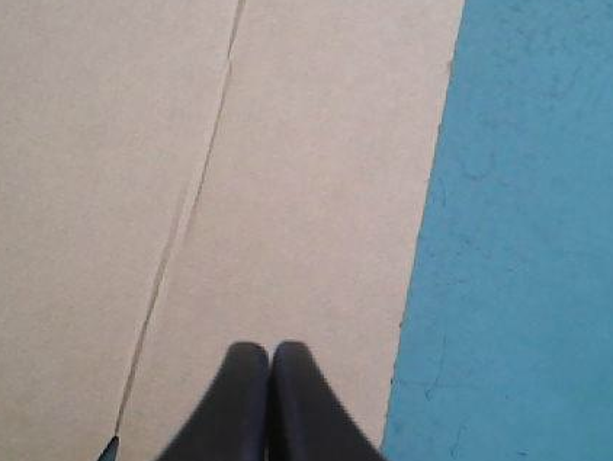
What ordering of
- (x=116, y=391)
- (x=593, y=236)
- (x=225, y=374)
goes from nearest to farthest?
(x=225, y=374), (x=116, y=391), (x=593, y=236)

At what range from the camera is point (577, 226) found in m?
0.32

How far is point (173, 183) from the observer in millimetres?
258

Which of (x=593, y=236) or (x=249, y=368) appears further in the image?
(x=593, y=236)

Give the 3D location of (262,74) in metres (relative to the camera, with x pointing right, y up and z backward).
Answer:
(-0.017, 0.060, -0.273)

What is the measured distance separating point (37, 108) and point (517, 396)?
0.22 meters

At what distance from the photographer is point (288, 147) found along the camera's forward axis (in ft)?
0.88

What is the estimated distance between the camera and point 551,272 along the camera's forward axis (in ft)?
1.03

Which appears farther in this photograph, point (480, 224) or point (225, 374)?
point (480, 224)

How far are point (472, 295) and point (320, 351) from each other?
0.286 feet

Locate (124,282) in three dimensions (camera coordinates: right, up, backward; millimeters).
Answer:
(-63, -18, -247)

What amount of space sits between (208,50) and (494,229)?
5.67 inches

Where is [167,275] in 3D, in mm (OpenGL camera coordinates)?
(-49, -16, -249)

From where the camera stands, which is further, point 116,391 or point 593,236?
point 593,236

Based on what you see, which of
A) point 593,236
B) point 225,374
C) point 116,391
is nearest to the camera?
point 225,374

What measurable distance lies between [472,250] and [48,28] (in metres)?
0.19

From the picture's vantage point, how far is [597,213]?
0.33 m

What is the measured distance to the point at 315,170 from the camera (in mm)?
266

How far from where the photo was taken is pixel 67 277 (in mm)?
244

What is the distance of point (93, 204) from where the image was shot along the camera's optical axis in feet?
0.83

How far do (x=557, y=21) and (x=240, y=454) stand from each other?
1.044 feet

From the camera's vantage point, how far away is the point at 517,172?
326 millimetres

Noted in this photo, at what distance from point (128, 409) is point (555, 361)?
175 mm
